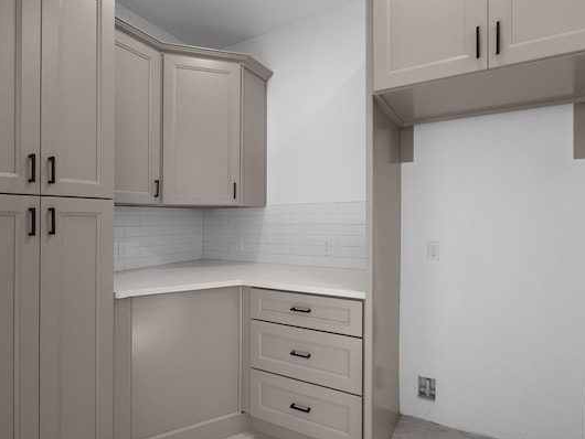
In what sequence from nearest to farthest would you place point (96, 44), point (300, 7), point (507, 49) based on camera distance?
point (507, 49) < point (96, 44) < point (300, 7)

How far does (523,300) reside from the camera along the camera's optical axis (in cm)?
181

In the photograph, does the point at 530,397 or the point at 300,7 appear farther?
the point at 300,7

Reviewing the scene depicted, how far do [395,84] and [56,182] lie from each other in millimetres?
1484

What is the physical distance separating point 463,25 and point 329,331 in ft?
4.87

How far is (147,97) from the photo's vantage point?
213cm

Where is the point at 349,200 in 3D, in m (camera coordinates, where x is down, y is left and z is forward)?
(-0.14, -0.40, 2.41)

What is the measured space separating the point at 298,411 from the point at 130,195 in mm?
1528

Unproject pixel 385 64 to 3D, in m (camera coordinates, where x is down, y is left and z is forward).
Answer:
(-0.69, -0.42, 1.51)

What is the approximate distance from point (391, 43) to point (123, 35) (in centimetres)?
148

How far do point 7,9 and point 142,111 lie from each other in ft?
2.74

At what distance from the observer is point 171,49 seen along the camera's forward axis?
2216mm

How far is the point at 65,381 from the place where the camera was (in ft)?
4.97

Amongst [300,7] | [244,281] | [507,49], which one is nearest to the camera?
[507,49]

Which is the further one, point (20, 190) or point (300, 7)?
point (300, 7)

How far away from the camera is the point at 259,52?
2774 mm

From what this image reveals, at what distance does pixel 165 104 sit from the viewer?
221cm

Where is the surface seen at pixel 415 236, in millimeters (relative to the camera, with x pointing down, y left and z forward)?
(104, -761, 2101)

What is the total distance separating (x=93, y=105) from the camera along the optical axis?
1580 mm

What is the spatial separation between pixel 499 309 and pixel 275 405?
1.34 metres

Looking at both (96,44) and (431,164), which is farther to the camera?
(431,164)

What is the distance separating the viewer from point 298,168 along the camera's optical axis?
262 centimetres

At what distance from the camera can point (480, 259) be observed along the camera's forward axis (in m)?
1.92
